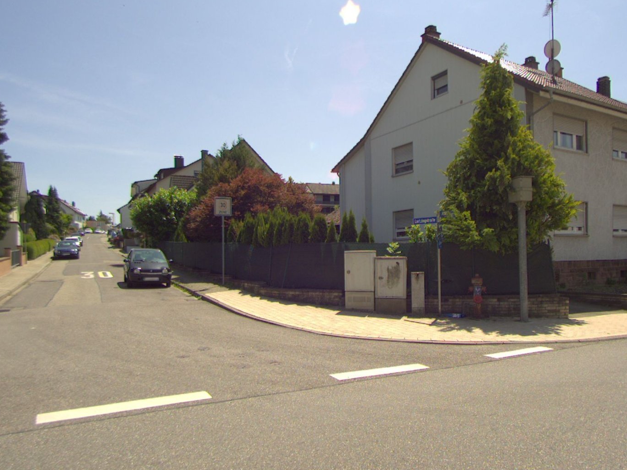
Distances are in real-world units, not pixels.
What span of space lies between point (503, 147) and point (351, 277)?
5.02 m

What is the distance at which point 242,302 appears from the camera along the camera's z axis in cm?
1208

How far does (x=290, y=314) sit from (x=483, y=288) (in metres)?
4.81

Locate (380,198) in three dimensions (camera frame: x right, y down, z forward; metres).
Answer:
(3.35, -1.74, 22.46)

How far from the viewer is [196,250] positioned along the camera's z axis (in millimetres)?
21668

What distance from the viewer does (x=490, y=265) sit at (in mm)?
11170

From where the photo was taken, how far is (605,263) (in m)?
18.3

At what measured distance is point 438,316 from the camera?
33.7ft

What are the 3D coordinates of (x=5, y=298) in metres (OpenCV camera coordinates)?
(-9.04, 1.81, 13.26)

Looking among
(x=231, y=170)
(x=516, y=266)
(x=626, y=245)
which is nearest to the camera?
(x=516, y=266)

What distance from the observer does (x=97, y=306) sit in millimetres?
11296

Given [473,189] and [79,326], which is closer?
[79,326]

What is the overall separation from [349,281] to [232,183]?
1010 cm

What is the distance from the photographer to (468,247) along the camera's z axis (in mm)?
11285

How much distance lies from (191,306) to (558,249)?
1330 cm

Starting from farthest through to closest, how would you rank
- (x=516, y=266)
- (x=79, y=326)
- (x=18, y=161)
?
(x=18, y=161) → (x=516, y=266) → (x=79, y=326)

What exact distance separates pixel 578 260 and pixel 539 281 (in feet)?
25.3

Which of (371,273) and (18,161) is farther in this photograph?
(18,161)

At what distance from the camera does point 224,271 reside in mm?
16747

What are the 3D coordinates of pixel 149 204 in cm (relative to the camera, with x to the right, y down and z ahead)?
(-1119, -196, 3084)

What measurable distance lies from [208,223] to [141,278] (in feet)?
11.5

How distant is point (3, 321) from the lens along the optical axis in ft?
29.6

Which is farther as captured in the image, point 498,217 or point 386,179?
point 386,179
